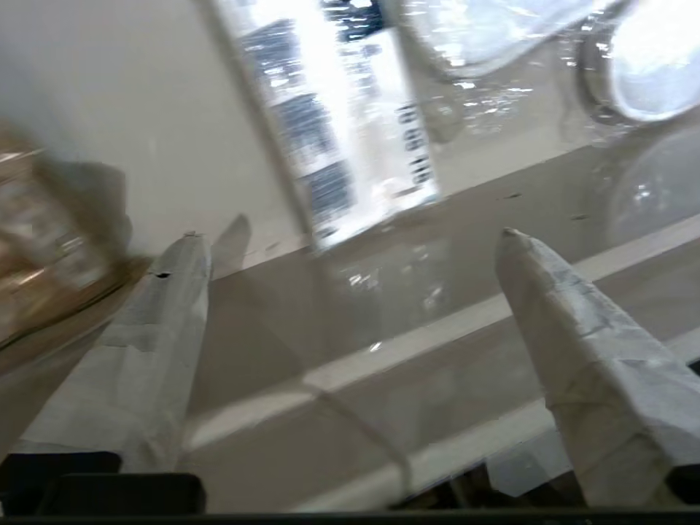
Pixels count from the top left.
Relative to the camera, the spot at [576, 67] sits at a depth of 0.387 meters.
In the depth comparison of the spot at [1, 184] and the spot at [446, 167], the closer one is the spot at [1, 184].
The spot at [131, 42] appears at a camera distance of 0.287 meters.
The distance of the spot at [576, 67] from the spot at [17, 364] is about 0.464 meters.
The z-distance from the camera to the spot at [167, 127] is 0.311 meters.
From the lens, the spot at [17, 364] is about 0.296 meters away.
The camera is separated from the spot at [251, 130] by 0.333 meters.
